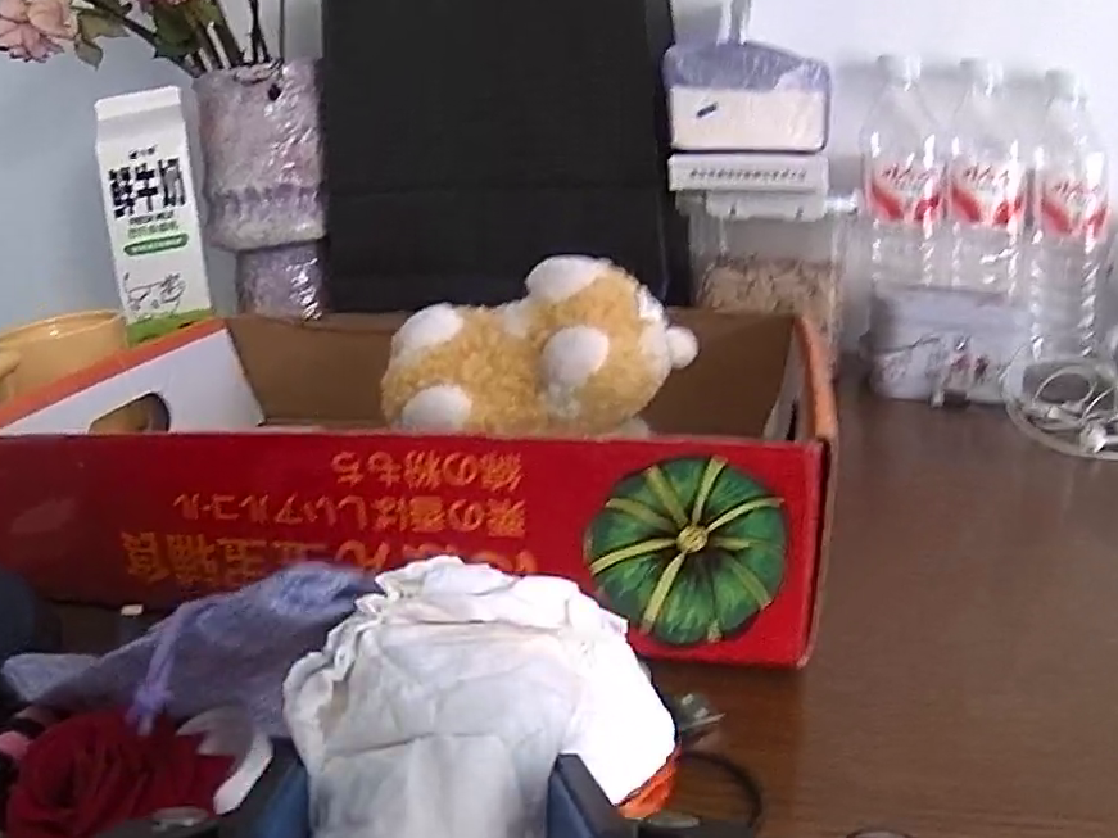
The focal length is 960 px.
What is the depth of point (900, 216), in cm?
57.5
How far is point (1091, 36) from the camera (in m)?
0.495
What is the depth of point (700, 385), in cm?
46.9
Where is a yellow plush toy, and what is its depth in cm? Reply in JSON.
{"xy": [530, 357], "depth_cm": 31.1}
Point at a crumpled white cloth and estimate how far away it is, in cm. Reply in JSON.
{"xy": [428, 757], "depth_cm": 12.9}
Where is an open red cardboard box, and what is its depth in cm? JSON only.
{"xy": [298, 525], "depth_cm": 31.0}
